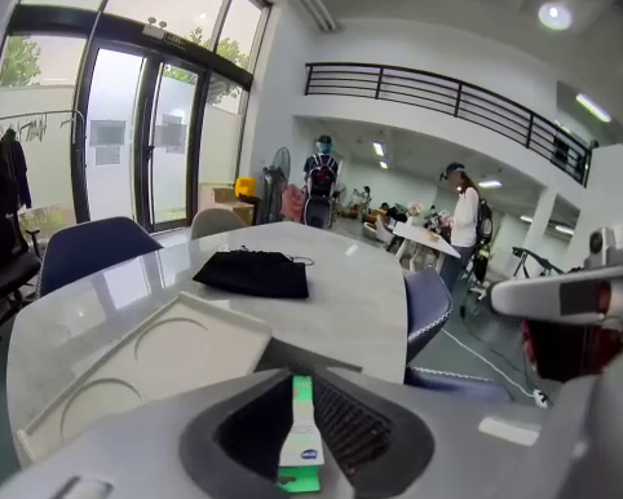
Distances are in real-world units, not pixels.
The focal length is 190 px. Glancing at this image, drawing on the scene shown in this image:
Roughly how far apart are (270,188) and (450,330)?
318.4cm

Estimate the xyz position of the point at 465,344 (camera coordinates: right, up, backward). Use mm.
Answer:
(1579, -896, -1553)

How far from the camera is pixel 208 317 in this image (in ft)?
0.684

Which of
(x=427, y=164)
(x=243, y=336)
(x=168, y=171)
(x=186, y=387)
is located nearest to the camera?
(x=186, y=387)

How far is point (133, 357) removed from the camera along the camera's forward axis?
12.7 cm

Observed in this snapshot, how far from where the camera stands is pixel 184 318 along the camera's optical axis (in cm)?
19.6

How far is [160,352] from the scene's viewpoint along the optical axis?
146 millimetres

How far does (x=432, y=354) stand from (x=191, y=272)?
5.916 feet

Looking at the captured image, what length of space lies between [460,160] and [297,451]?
16.596ft

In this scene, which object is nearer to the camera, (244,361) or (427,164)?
(244,361)

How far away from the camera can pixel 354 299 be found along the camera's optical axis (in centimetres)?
45.9

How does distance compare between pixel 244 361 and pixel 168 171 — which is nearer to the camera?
pixel 244 361

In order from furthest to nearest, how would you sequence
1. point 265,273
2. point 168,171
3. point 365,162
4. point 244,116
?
point 365,162
point 244,116
point 168,171
point 265,273

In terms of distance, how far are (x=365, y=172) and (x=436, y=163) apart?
1766 millimetres

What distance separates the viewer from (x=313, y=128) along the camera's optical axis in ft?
14.677

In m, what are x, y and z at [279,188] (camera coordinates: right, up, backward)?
(-0.524, 1.052, -3.261)

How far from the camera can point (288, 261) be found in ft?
1.736

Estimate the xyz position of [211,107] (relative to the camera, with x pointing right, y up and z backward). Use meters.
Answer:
(-1.438, 2.182, -2.442)

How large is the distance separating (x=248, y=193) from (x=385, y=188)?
347.6cm

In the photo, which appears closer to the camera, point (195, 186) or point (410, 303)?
point (410, 303)

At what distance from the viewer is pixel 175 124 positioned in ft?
6.773

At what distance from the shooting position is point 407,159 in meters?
4.515

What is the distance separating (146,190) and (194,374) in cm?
282.9
